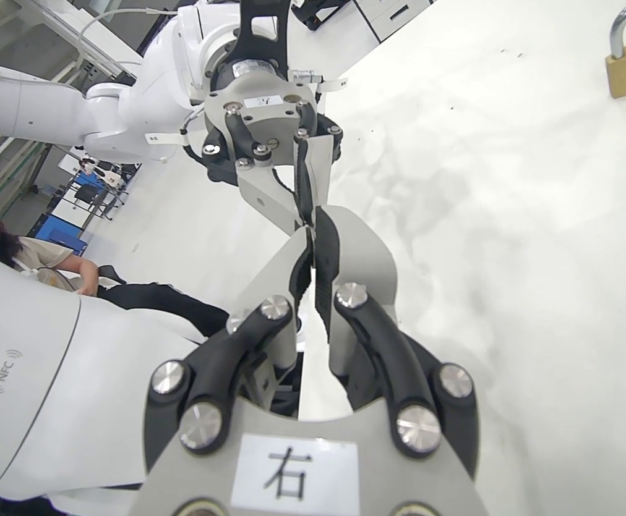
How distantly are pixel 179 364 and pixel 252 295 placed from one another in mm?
28

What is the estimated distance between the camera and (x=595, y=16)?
0.217 m

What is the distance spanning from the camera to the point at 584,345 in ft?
0.509

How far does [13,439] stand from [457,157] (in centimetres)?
47.2

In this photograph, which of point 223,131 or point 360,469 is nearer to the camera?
point 360,469

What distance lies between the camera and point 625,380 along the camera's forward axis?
13.9cm

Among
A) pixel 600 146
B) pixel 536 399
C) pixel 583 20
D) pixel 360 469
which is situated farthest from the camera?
pixel 583 20

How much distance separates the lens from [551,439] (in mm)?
150

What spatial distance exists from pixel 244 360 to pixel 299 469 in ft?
0.097

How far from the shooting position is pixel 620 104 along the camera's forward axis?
183 millimetres

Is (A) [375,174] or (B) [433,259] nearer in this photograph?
(B) [433,259]

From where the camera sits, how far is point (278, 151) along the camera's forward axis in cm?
18.7

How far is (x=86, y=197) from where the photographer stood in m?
4.377

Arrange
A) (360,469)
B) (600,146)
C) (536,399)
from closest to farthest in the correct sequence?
(360,469) < (536,399) < (600,146)

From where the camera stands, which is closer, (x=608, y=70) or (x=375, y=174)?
(x=608, y=70)

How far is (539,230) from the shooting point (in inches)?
7.56

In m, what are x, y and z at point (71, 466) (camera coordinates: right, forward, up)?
(-0.229, 0.272, -0.201)

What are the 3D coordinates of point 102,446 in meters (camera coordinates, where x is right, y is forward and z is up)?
(-0.205, 0.286, -0.186)

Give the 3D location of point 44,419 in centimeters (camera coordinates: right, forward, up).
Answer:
(-24.7, 26.1, -15.1)

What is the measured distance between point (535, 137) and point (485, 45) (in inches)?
6.18

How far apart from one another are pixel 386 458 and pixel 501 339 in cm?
16.2

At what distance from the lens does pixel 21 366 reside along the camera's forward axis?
25.5cm

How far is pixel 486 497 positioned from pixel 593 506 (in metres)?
0.047
